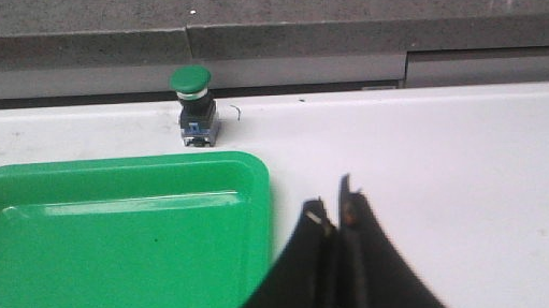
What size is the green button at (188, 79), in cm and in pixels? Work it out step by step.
Actual size ≈ 3.7 cm
Edges: (170, 79), (210, 79)
Size in pixels = 210 - 170 = 40 px
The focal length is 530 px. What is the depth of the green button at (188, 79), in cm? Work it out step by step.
Depth = focal length × actual size / size in pixels = 530 × 3.7 / 40 = 49.0 cm
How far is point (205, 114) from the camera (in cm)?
51.0
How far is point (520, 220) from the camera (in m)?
0.451
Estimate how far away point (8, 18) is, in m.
0.545
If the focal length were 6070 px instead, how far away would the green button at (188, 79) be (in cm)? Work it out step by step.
Depth = focal length × actual size / size in pixels = 6070 × 3.7 / 40 = 561.5 cm
